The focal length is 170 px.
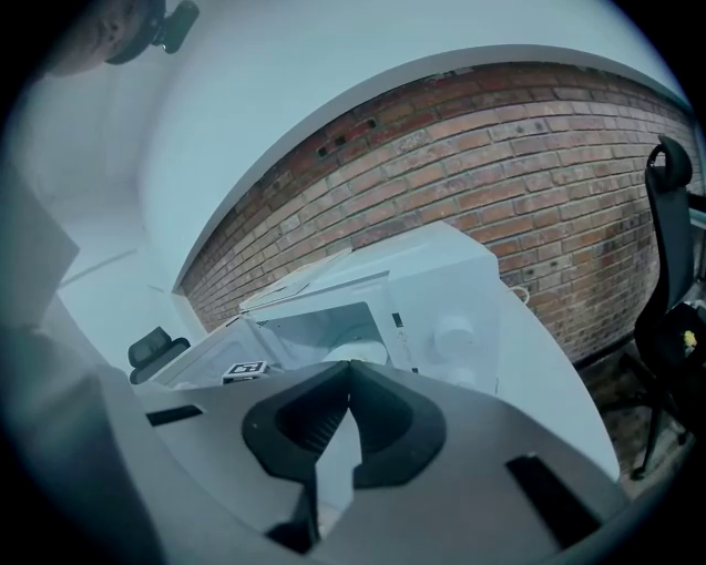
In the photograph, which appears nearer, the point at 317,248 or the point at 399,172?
the point at 399,172

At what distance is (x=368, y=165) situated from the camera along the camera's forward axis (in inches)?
19.06

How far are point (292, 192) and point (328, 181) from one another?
17.0cm

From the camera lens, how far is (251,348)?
1.067 ft

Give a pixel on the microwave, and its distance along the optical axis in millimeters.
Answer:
(442, 288), 136 millimeters

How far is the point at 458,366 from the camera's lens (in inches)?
6.32

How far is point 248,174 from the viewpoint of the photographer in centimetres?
51.2

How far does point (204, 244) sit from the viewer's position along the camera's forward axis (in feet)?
3.18

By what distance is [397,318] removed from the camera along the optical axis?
203 millimetres

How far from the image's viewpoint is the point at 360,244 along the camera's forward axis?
60.5cm

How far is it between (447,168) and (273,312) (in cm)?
60.3

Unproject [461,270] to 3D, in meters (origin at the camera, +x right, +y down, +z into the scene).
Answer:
(0.089, -0.010, 0.124)

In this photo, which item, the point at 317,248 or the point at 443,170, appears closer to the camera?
the point at 443,170

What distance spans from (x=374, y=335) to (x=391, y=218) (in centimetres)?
37.4

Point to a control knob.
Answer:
[453,332]

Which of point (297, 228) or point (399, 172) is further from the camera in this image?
point (297, 228)

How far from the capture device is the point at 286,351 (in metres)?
0.40

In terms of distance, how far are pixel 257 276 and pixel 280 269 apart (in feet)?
0.68

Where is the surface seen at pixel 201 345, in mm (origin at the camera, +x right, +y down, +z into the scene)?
(-285, 118, 241)
